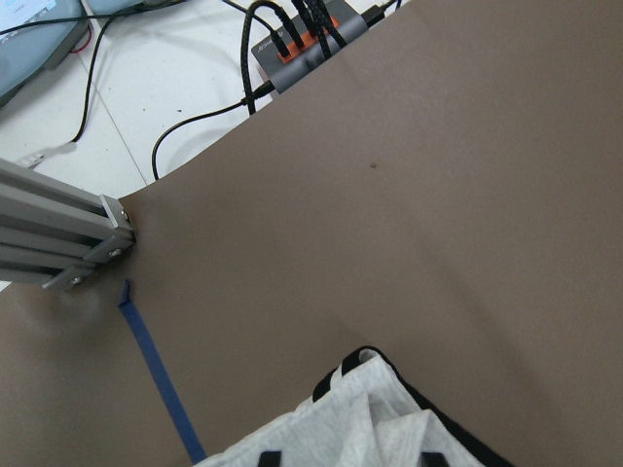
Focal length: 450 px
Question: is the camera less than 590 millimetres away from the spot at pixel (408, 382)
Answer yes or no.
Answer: yes

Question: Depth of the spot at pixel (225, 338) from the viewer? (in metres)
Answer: 0.282 metres

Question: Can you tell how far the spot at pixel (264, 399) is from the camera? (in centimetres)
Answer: 26.9 centimetres

